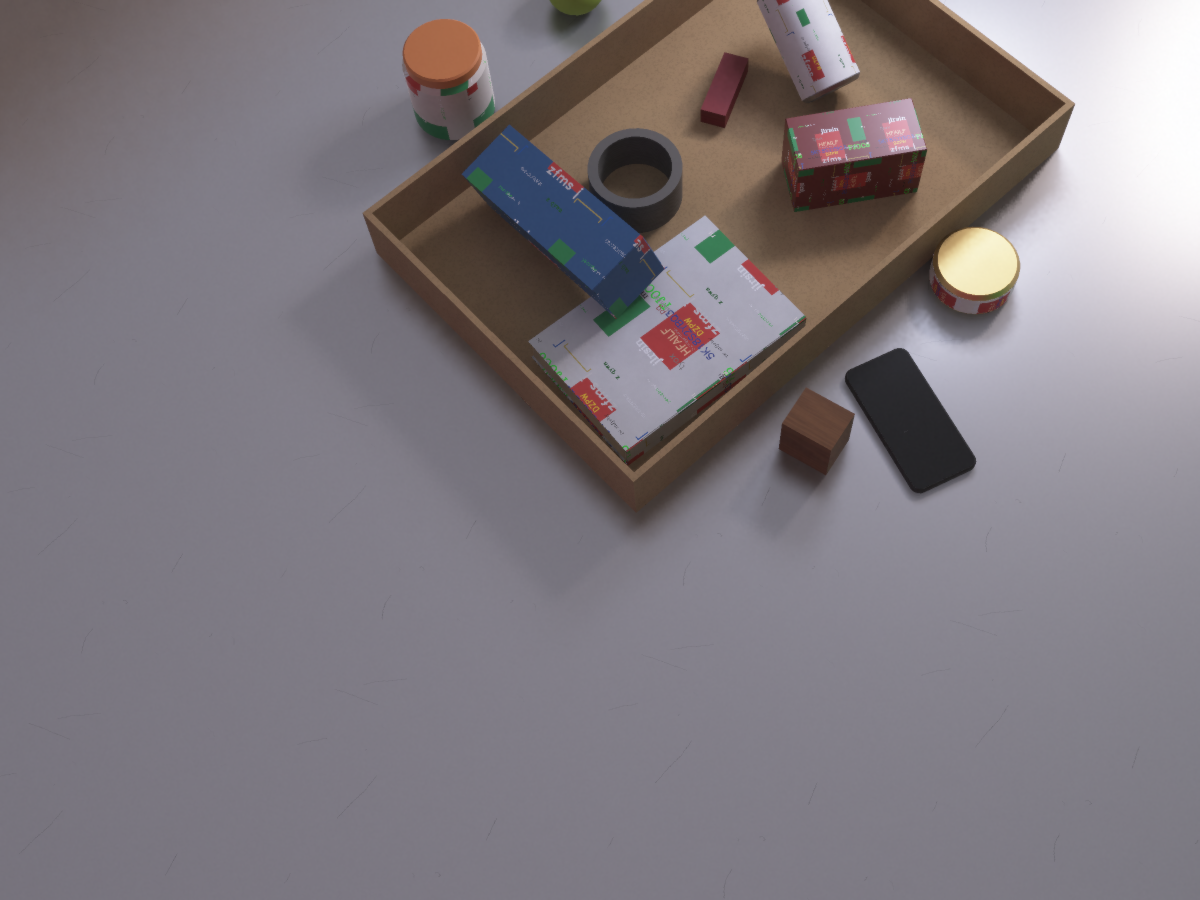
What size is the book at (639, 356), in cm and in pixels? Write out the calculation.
Real size ~ 23.1 cm
Edge pixels: (575, 405), (757, 268)
Size in the image = sqrt((757 - 575)**2 + (405 - 268)**2) = 228 px
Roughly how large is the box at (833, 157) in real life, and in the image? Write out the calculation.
Real size ~ 14.1 cm
Edge pixels: (783, 166), (924, 143)
Size in the image = sqrt((924 - 783)**2 + (166 - 143)**2) = 143 px
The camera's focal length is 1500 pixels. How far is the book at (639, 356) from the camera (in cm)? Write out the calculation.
Depth = focal length * real size / size in the image = 1500 * 23.1 / 228 = 152.0 cm
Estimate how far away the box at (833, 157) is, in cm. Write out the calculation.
Depth = focal length * real size / size in the image = 1500 * 14.1 / 143 = 147.9 cm
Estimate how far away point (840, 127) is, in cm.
149.7
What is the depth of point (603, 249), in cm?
141.9
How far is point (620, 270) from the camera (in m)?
1.418
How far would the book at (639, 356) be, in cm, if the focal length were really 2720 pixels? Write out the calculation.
Depth = focal length * real size / size in the image = 2720 * 23.1 / 228 = 275.6 cm
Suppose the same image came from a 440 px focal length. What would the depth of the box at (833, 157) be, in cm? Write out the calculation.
Depth = focal length * real size / size in the image = 440 * 14.1 / 143 = 43.4 cm
